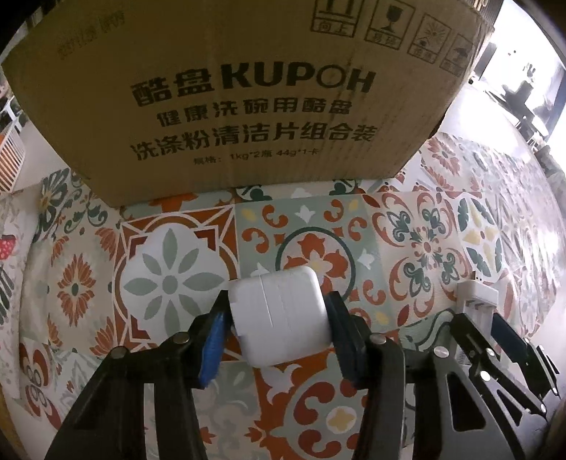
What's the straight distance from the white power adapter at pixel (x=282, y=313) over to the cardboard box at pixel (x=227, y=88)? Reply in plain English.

About 100 mm.

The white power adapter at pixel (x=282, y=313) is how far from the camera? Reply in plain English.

Close to 95 mm.

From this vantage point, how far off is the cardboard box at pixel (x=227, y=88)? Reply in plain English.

About 76 mm from the camera.

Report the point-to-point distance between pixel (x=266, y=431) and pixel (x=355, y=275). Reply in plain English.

roughly 113 mm

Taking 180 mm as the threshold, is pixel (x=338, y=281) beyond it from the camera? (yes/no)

No.

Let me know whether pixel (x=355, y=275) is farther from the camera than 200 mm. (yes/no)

No.

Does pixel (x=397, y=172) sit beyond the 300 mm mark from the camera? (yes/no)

No.

